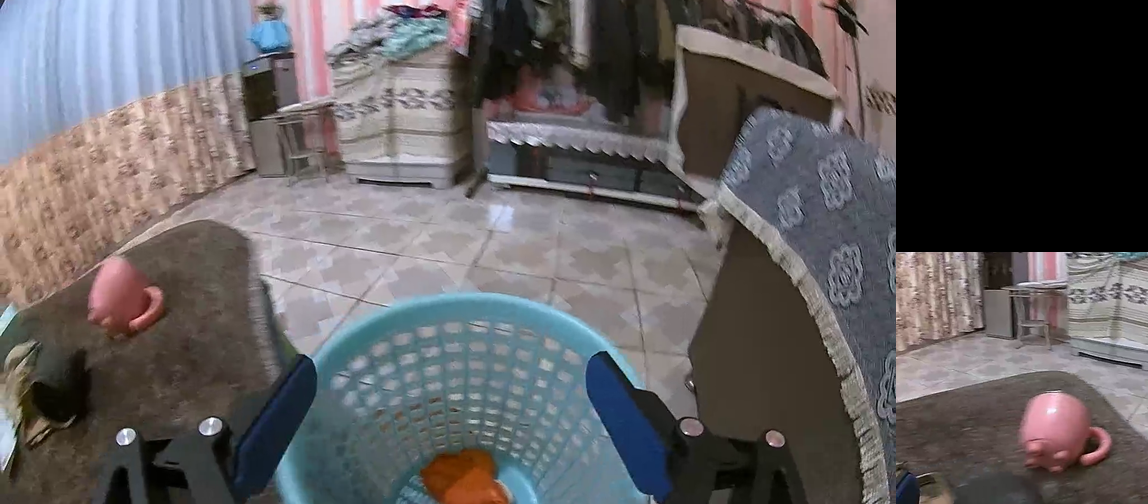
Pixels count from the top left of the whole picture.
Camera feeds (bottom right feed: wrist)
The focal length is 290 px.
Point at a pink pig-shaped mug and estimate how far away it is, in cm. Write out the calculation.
Pixel: (1059, 432)
Edge pixels: (1055, 391), (1071, 466)
Apparent size = sqrt((1071 - 1055)^2 + (466 - 391)^2) = 77 px
Physical size: about 8.8 cm
Distance = focal length * physical size / apparent size = 290 * 8.8 / 77 = 33.1 cm
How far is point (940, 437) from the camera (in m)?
0.380
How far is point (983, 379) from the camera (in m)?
1.939
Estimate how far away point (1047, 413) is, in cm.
31.9
